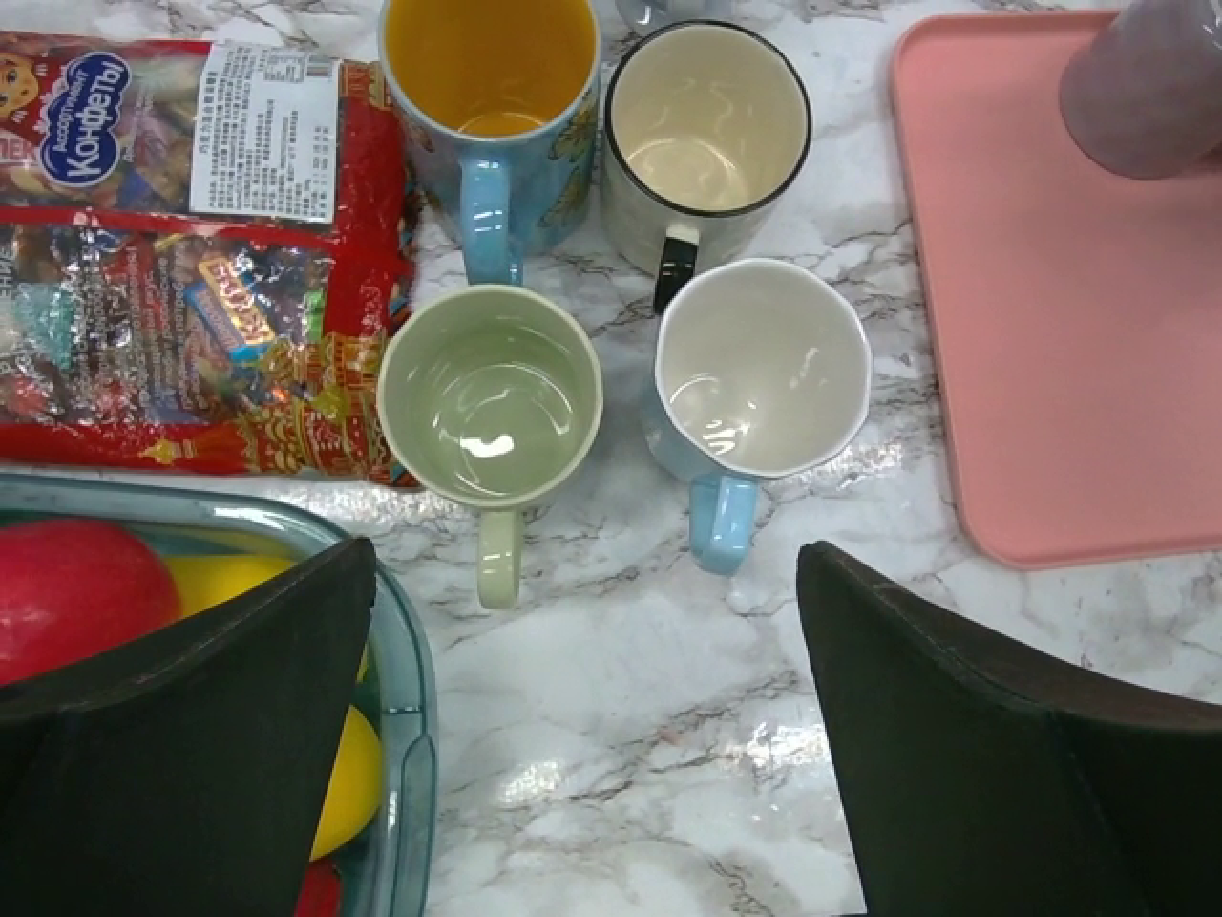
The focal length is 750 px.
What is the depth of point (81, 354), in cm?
33.1
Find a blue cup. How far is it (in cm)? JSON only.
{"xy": [489, 77], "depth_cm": 31.9}
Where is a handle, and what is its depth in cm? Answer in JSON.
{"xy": [718, 530], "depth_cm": 27.7}
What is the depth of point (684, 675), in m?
0.37
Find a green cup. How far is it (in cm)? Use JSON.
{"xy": [489, 381], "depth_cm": 37.3}
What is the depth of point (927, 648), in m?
0.09
